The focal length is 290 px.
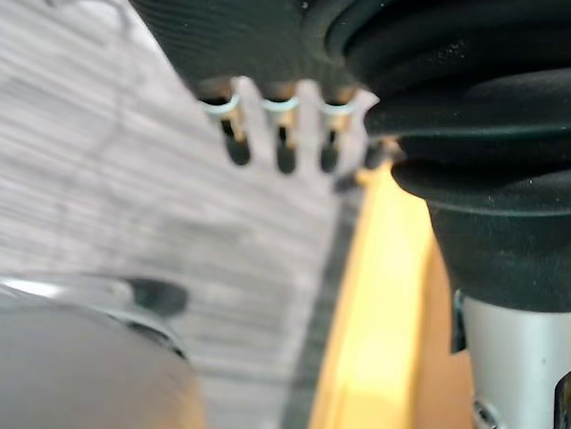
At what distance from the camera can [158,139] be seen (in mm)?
571

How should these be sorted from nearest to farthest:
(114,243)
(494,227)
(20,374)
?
1. (494,227)
2. (20,374)
3. (114,243)

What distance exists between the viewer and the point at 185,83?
110 mm

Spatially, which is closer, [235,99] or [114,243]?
[235,99]

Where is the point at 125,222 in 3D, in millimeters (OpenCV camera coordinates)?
(-283, 15, 522)

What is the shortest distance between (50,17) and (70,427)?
2.233 ft

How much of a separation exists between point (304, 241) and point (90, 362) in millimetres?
562

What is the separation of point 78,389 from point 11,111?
0.552 metres

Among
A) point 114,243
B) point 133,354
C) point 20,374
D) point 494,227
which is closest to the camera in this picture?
point 494,227

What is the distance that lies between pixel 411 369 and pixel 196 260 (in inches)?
17.43

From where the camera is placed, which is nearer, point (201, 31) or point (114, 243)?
point (201, 31)

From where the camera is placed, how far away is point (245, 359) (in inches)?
22.60

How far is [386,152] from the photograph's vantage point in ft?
0.429

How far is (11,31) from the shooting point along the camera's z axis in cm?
49.4

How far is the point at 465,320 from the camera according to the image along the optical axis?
0.077 m

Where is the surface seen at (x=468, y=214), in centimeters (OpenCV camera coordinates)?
(4.0, 0.0, 6.3)

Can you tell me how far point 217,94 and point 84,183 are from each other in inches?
19.29

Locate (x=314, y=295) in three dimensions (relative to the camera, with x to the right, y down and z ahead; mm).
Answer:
(68, 193, 671)

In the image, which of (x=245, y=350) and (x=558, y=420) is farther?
(x=245, y=350)

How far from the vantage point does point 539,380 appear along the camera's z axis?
0.223ft

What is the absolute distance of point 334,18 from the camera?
65 mm

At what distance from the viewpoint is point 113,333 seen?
0.585ft

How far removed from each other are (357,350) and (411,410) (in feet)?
0.498
